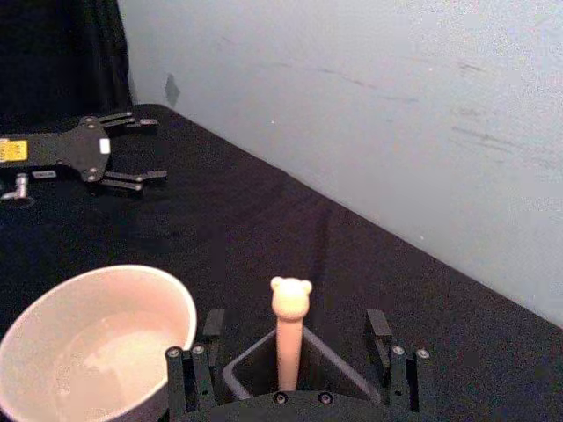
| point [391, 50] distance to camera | 38.2 cm |
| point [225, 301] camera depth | 36.4 cm |
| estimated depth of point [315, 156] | 52.9 cm |
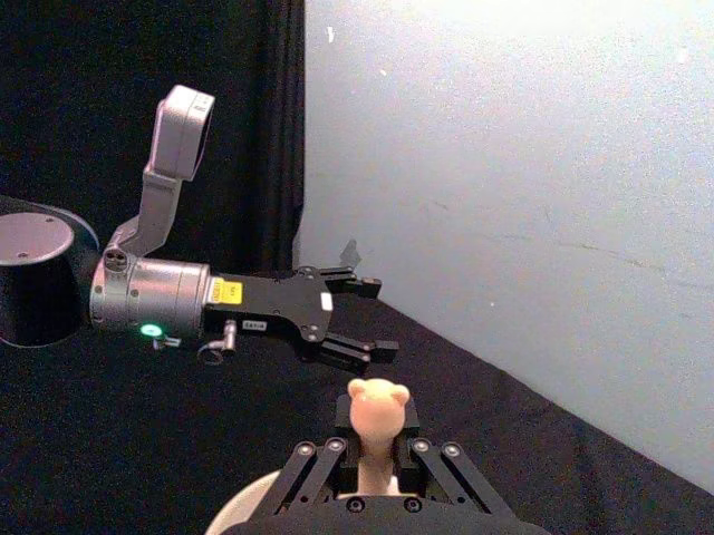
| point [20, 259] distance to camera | 27.0 cm |
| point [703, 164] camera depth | 36.7 cm |
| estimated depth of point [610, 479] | 37.7 cm |
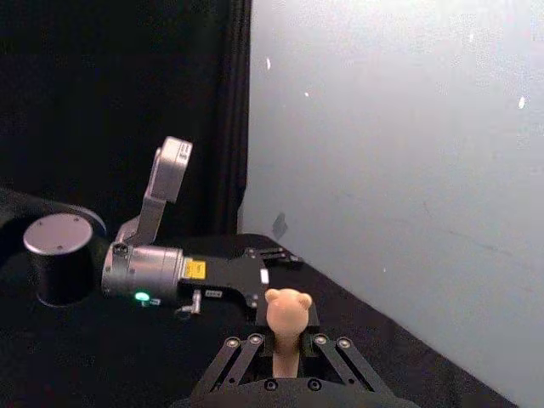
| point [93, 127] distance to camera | 81.6 cm |
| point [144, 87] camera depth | 84.7 cm |
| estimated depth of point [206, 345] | 45.5 cm |
